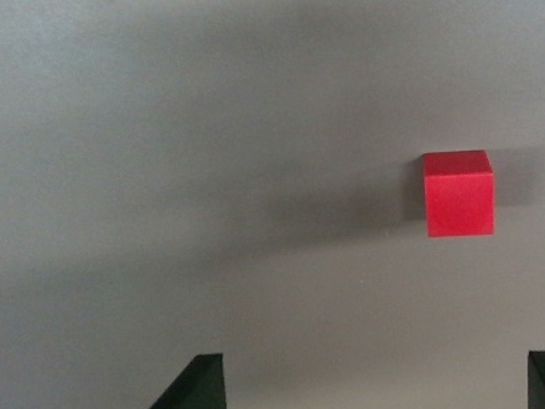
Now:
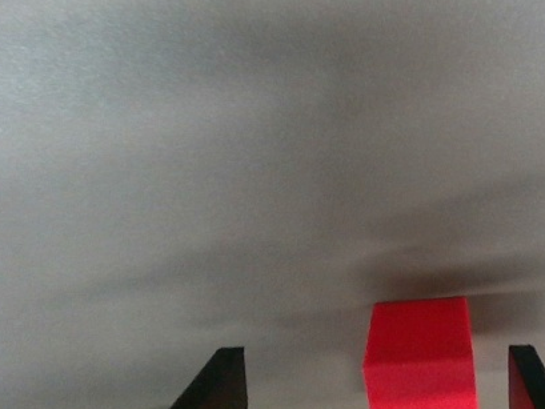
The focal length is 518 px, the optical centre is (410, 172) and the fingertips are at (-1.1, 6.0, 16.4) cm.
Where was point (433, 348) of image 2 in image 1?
[468, 169]
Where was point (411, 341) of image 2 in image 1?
[453, 167]
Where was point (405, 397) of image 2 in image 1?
[449, 198]
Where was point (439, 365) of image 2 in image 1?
[472, 177]
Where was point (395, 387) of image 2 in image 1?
[443, 190]
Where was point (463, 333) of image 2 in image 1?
[486, 165]
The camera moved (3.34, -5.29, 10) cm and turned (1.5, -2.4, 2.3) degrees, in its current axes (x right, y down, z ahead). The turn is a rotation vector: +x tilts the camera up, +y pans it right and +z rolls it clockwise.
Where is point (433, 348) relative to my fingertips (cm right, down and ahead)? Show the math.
Match in image 1: (468, 169)
Lens distortion: small
Without the rotation = (468, 169) rotated by (-1.5, 2.4, -2.3) degrees = (490, 180)
Disparity in y = 180 - 348 = -168 px
Pixels from centre = 180 - 172 = 8 px
Depth = (focal length * move down - pixels from centre * move ahead) / disparity = (518 * (-5.29) - 8 * 10) / (-168) = (-2740.22 - 80) / (-168) = -2820.22 / (-168) = 16.8 cm
Right of the camera = (x - centre x) * depth / focal length = (433 - 410) * 16.8 / 518 = 0.7 cm
Down from the camera = (y - centre y) * depth / focal length = (348 - 172) * 16.8 / 518 = 5.7 cm
Offset = (right, down, depth) - fingertips = (0.7, 5.7, 16.8) - (-1.1, 6.0, 16.4) = (1.8, -0.3, 0.4) cm
Is that point where the fingertips would close? yes
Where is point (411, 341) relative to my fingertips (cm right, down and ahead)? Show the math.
Match in image 1: (453, 167)
Lens distortion: small
Without the rotation = (453, 167) rotated by (-1.5, 2.4, -2.3) degrees = (475, 178)
Disparity in y = 178 - 341 = -163 px
Pixels from centre = 178 - 172 = 6 px
Depth = (focal length * move down - pixels from centre * move ahead) / disparity = (518 * (-5.29) - 6 * 10) / (-163) = (-2740.22 - 60) / (-163) = -2800.22 / (-163) = 17.2 cm
Right of the camera = (x - centre x) * depth / focal length = (411 - 410) * 17.2 / 518 = 0.0 cm
Down from the camera = (y - centre y) * depth / focal length = (341 - 172) * 17.2 / 518 = 5.6 cm
Offset = (right, down, depth) - fingertips = (0.0, 5.6, 17.2) - (-1.1, 6.0, 16.4) = (1.1, -0.4, 0.8) cm
Is that point where the fingertips would close? maybe
